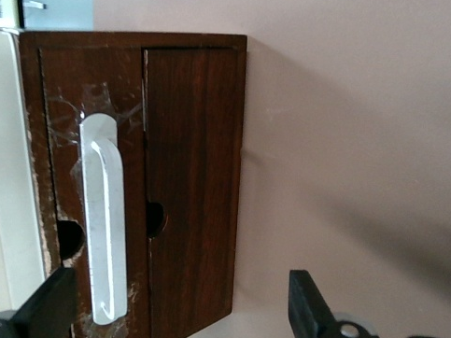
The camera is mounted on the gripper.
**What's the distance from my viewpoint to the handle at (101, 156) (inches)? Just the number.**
11.4

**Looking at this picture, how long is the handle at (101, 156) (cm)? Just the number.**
19.2

